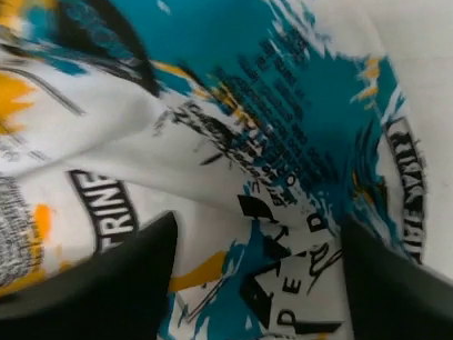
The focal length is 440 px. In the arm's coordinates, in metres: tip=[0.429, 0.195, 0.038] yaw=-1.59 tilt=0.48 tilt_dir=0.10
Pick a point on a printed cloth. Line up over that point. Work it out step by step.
Printed cloth: at (81, 86)
Spot straight below the gripper: (260, 206)
Offset right in the image ≈ -0.053 m
Offset up in the image ≈ 0.046 m
Image right, in the arm's axes = (cos(yaw), sin(yaw)) = (cos(-1.59), sin(-1.59)) = (-0.019, -1.000)
Image up, in the arm's axes = (-sin(yaw), cos(yaw)) = (1.000, -0.019)
Move = offset right × image right + offset up × image up = -0.053 × (-0.019, -1.000) + 0.046 × (1.000, -0.019) = (0.047, 0.052) m
New position = tip + move = (0.429, 0.195) + (0.047, 0.052) = (0.476, 0.247) m
Distance to move = √(0.047² + 0.052²) = 0.070 m
Lined up before the move (within 0.02 m)? 0.070 ≥ 0.02, so no
